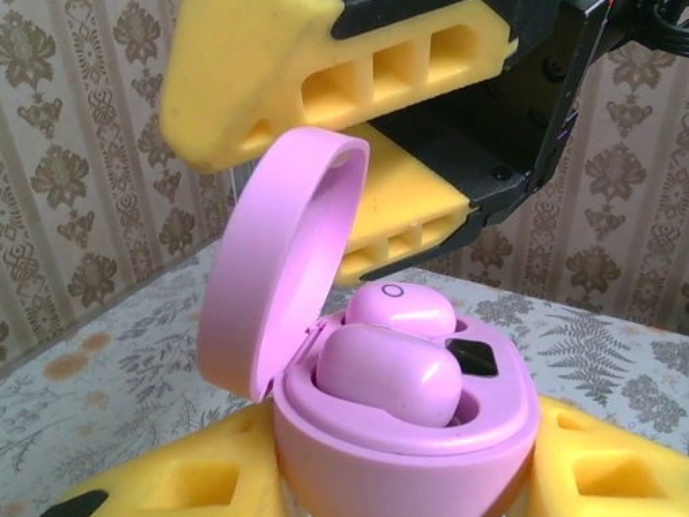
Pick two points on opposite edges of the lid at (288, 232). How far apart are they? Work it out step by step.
Real size ~ 3.6 cm
Edges: (226, 388), (329, 131)
Size in pixels = sqrt((329 - 226)**2 + (388 - 131)**2) = 277 px
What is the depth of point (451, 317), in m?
0.09
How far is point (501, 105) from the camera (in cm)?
14.2
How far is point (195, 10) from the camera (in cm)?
8.7
